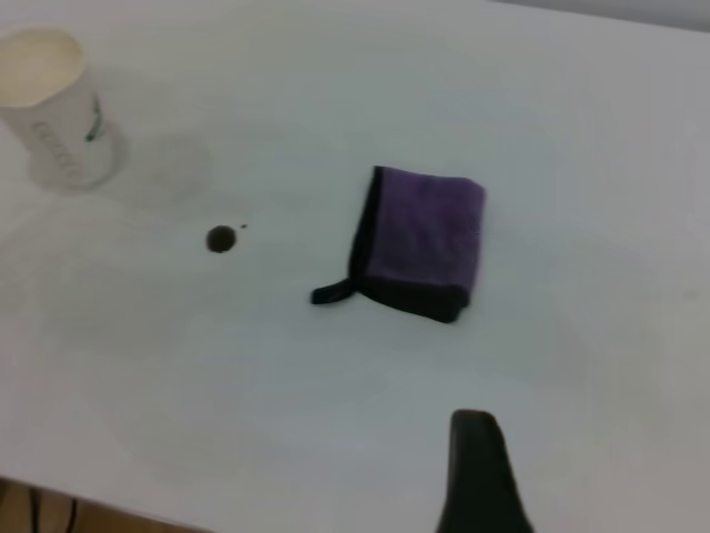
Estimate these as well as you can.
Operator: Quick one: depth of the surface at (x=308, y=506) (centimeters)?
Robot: 47.1 cm or so.
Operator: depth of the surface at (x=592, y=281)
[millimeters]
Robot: About 550 mm from the camera.
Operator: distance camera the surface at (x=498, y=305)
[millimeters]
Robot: About 541 mm from the camera.
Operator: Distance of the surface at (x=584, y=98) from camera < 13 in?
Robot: No
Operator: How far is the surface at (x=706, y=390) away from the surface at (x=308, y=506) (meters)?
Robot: Best guess: 0.303 m.
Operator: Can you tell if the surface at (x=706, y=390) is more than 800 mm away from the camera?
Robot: No
